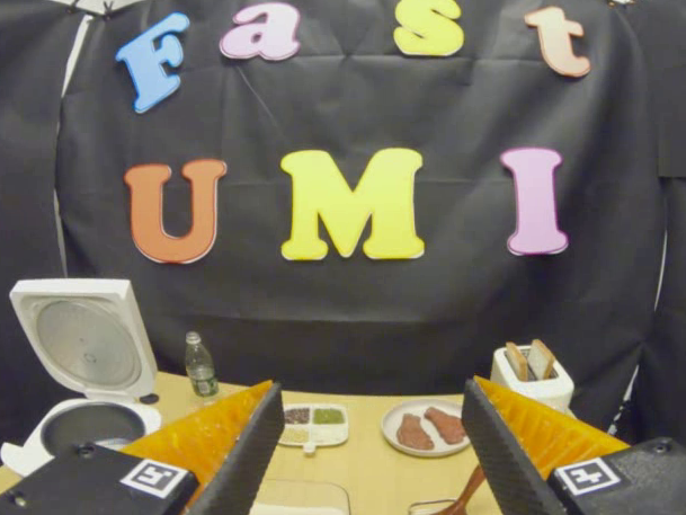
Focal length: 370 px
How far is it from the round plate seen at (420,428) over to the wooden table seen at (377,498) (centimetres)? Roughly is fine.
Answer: I get 22cm.
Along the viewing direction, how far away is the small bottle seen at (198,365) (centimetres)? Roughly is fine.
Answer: It's roughly 71cm from the lens.
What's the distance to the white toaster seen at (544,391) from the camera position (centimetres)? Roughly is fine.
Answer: Depth: 52cm.
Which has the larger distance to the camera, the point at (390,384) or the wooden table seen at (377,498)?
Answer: The point at (390,384) is further away.
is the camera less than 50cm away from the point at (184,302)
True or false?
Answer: false
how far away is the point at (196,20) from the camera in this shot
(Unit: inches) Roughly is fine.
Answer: Close to 32in.
